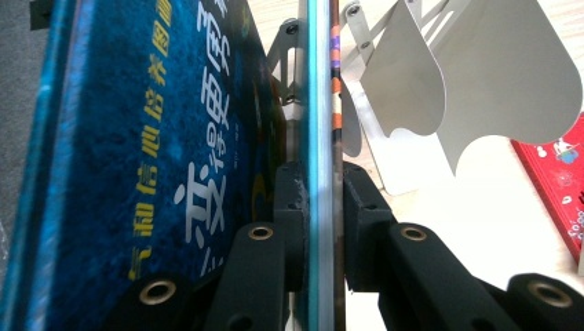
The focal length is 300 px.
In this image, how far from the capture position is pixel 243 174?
0.503ft

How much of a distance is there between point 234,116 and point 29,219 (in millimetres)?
104

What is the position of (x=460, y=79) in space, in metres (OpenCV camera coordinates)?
(0.165, -0.085, 0.291)

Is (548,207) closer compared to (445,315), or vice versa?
(445,315)

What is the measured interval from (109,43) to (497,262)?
399 millimetres

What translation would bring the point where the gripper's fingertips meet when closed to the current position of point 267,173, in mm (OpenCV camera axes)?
(-27, -2, 102)

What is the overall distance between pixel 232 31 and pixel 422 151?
28.3 cm

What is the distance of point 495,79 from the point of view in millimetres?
250

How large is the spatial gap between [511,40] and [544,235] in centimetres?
23.8

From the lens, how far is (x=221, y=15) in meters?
0.129

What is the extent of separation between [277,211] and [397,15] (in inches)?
8.71

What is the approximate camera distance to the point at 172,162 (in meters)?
0.084

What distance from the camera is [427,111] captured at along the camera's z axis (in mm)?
238

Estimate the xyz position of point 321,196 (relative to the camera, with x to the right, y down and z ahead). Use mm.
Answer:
(8, 9, 83)

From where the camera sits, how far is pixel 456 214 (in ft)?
1.116

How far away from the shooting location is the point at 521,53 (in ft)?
0.725

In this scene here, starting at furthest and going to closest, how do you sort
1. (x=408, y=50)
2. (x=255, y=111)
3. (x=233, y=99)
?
(x=408, y=50) → (x=255, y=111) → (x=233, y=99)

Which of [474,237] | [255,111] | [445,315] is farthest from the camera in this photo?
[474,237]

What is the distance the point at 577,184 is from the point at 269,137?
364 millimetres

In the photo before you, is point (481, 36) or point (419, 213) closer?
point (481, 36)

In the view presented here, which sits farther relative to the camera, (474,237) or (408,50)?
(474,237)

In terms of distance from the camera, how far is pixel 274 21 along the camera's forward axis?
0.394 meters

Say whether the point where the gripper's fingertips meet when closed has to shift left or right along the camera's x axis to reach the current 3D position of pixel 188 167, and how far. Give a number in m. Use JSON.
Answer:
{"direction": "left", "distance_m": 0.042}

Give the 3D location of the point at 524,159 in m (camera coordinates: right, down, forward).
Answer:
(0.274, -0.008, 0.350)

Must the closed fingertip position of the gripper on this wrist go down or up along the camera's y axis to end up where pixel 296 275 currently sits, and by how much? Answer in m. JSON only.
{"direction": "down", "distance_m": 0.021}

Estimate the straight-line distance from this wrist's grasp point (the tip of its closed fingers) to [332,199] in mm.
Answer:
30

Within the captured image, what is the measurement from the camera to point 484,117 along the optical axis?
0.278m
